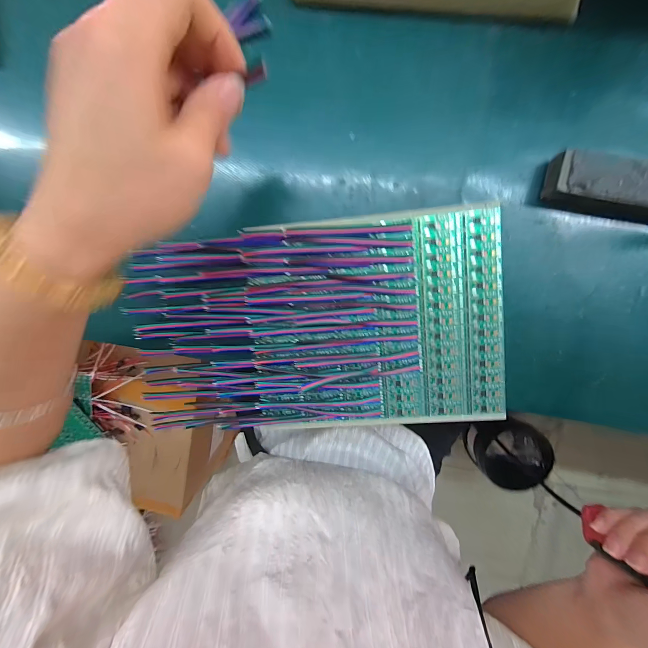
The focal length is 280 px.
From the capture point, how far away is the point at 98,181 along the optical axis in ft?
0.357

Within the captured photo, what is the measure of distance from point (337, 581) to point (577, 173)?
0.325 meters

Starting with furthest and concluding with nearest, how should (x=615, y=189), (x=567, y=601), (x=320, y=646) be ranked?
(x=567, y=601), (x=615, y=189), (x=320, y=646)

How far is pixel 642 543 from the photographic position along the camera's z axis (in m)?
0.188

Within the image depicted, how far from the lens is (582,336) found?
21.9cm

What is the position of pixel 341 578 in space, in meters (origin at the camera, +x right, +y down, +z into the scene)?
(0.012, 0.181, 0.201)

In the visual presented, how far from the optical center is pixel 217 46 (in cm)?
12.5

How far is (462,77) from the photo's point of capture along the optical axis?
0.202 meters

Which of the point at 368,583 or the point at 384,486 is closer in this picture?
the point at 368,583

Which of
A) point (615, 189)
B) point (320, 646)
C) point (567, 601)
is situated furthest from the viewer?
point (567, 601)

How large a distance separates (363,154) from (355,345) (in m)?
0.147

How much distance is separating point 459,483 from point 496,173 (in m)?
1.135

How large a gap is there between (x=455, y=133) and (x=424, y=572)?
342 millimetres

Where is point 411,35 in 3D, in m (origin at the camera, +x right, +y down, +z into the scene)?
(0.063, -0.207, 0.203)

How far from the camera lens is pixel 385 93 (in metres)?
0.210

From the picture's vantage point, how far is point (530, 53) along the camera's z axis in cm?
20.3

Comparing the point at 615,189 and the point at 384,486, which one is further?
the point at 384,486

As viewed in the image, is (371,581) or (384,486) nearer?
(371,581)

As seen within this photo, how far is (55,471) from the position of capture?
0.587 ft

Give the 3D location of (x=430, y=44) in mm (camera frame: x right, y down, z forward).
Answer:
(76, -200, 203)

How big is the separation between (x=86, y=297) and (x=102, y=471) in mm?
140

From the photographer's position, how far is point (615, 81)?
0.676 feet

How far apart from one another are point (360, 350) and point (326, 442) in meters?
0.196
